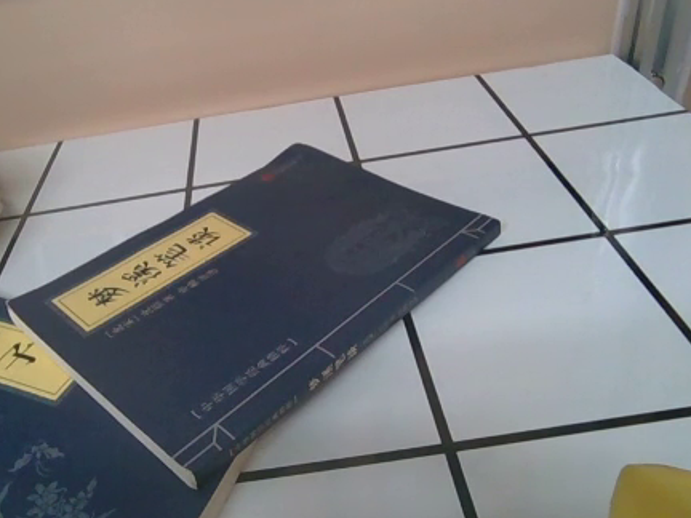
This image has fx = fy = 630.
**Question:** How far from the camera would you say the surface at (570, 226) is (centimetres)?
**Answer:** Roughly 30.8 cm

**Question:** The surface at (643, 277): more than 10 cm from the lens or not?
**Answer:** Yes

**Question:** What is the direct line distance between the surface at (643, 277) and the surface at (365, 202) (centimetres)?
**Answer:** Roughly 12.8 cm

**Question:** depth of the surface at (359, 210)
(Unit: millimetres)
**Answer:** Roughly 315 mm

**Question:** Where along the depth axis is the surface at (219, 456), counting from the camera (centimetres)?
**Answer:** Roughly 19.9 cm

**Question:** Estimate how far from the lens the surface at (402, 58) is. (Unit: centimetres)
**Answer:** Roughly 47.4 cm

